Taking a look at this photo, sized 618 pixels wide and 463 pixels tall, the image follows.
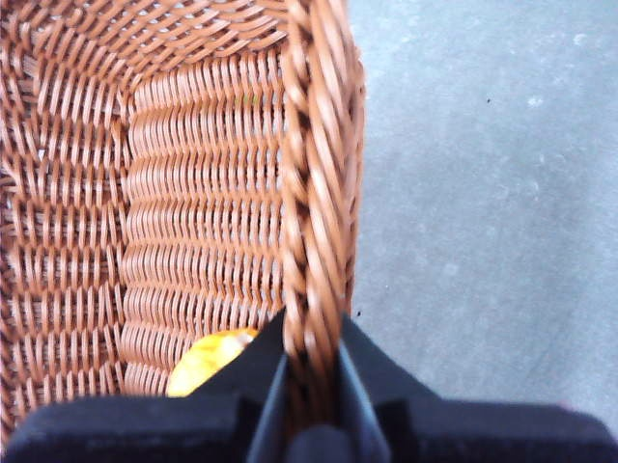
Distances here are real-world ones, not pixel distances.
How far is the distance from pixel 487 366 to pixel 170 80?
0.943 feet

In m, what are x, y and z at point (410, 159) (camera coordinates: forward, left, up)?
(0.411, -0.089, 0.067)

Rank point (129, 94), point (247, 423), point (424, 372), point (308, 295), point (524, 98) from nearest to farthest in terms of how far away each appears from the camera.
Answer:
1. point (247, 423)
2. point (308, 295)
3. point (129, 94)
4. point (424, 372)
5. point (524, 98)

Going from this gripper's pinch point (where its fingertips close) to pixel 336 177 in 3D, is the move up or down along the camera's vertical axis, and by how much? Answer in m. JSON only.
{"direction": "up", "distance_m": 0.038}

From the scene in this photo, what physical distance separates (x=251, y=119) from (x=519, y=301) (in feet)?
0.83

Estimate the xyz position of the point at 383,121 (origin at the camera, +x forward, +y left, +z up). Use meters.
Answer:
(0.437, -0.067, 0.110)

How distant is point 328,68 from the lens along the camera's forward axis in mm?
99

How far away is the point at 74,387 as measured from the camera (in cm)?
23.6

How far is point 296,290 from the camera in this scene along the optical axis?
10.1 centimetres

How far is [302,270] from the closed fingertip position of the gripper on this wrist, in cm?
3.6

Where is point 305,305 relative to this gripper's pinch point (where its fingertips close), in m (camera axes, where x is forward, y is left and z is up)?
(-0.032, 0.002, 0.008)

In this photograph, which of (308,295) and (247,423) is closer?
(247,423)

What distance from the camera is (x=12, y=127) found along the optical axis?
22.1cm

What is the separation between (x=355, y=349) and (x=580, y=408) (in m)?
0.28

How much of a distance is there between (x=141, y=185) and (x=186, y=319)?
0.08m

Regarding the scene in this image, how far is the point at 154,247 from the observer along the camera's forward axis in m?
0.23

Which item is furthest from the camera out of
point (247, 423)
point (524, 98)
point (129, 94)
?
point (524, 98)

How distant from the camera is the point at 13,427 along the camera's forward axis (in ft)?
0.71

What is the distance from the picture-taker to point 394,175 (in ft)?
1.34

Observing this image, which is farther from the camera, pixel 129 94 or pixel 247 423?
pixel 129 94

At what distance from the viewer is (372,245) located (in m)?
0.39

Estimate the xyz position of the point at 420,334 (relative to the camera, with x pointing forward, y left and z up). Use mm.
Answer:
(345, -82, -83)

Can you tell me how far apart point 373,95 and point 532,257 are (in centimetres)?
22.4

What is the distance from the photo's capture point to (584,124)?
38.4 cm

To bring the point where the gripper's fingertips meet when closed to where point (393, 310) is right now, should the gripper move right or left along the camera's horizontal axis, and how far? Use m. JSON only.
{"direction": "right", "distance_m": 0.063}

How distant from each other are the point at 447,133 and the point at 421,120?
0.03 metres
